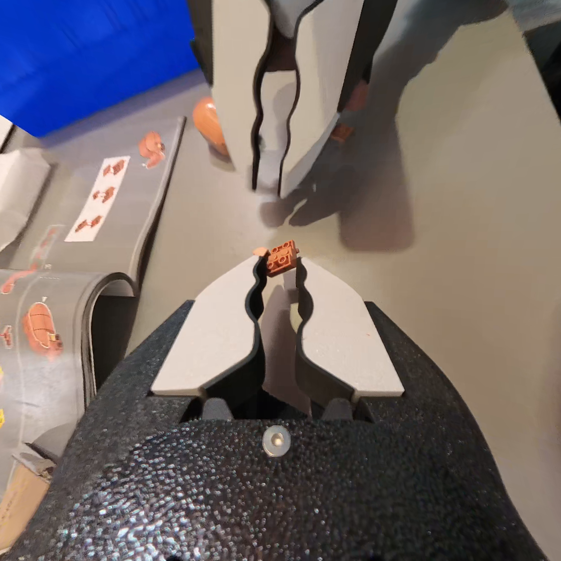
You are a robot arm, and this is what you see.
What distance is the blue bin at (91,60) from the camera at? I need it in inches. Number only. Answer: 9.6
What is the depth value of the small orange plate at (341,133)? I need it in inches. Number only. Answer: 7.7
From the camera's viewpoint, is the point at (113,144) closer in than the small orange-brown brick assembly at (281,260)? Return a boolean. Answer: False
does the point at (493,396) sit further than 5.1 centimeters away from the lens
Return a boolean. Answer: True
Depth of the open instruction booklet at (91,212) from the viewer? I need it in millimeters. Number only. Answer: 231
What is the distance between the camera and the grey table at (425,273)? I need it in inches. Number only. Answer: 5.9
